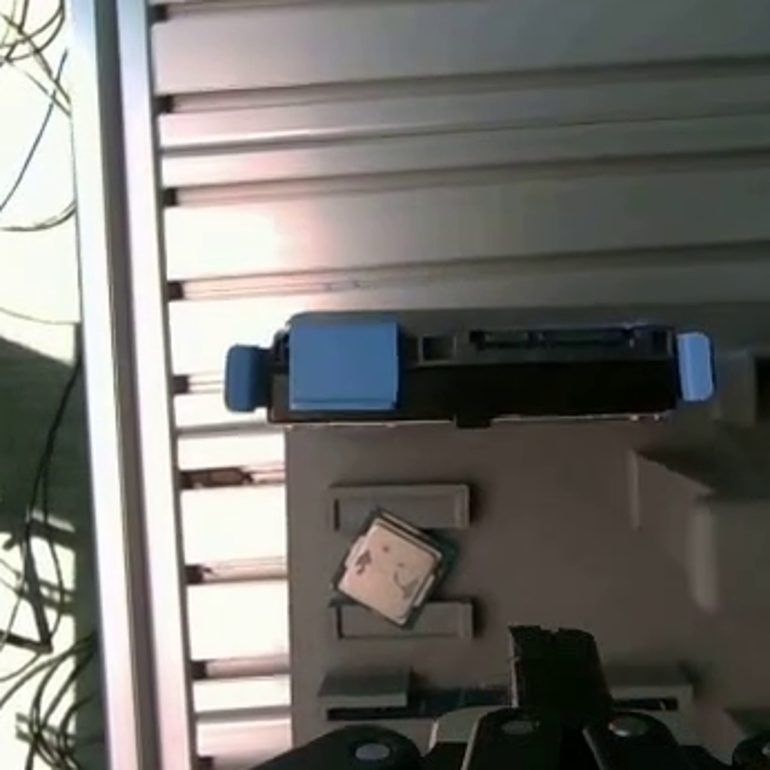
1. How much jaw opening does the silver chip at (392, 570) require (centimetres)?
Approximately 4 cm.
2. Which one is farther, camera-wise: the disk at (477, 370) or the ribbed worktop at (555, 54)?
The ribbed worktop.
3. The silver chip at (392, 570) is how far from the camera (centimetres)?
Approximately 35 cm.
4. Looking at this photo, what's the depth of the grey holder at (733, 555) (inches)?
Approximately 9 in.
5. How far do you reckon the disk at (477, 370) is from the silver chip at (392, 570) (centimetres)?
Approximately 16 cm.
